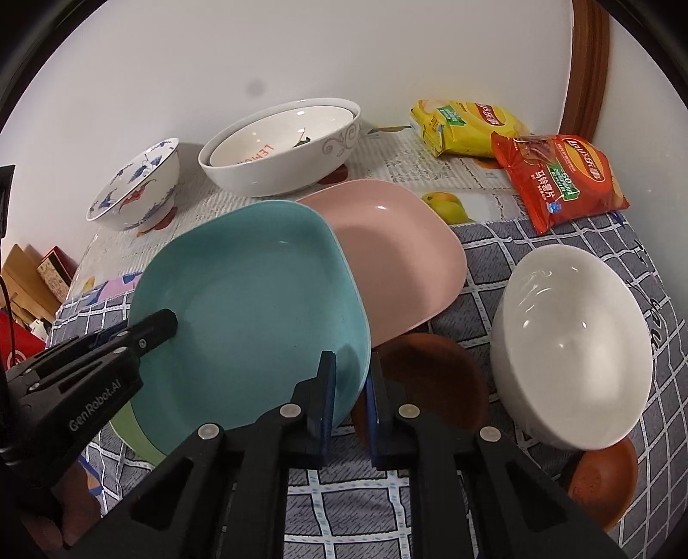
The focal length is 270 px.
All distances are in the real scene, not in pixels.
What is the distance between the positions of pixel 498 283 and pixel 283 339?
15.7cm

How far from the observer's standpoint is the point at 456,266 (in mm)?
164

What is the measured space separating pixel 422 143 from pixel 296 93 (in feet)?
0.645

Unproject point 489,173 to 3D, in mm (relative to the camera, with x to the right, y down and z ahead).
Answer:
(167, -143, 263)

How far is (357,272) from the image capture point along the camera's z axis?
0.194 metres

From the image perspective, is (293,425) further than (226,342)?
No

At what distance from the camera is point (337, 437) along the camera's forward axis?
0.136 meters

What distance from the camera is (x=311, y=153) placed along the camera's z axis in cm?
20.9

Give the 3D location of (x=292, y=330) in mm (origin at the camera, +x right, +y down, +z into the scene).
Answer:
(-31, 20, 140)

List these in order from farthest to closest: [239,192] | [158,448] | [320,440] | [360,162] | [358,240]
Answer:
[360,162] → [239,192] → [358,240] → [158,448] → [320,440]

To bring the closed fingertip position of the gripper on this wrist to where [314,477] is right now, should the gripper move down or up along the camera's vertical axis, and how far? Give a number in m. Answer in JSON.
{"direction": "down", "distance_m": 0.064}

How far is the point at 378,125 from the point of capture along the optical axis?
35.1 centimetres

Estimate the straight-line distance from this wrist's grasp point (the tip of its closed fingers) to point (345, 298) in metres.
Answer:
0.034

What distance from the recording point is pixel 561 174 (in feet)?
0.588

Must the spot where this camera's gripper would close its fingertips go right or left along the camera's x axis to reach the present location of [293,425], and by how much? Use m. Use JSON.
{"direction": "left", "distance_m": 0.018}

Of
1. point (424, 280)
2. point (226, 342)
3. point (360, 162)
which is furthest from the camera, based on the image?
point (360, 162)

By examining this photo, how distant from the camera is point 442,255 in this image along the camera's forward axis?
0.177 meters

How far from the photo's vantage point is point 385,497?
0.110 metres

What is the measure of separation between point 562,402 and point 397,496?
0.122 m

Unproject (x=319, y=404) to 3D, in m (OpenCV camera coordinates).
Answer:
(-0.010, 0.036, 0.080)

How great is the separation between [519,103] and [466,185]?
284mm

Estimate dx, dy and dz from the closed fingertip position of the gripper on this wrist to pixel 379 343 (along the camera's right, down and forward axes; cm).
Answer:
(1.5, -1.0, 1.0)

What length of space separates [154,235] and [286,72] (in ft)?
0.955

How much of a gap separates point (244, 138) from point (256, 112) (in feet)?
0.198

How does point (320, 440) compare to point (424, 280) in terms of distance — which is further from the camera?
point (424, 280)

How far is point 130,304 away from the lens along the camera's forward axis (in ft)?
0.417
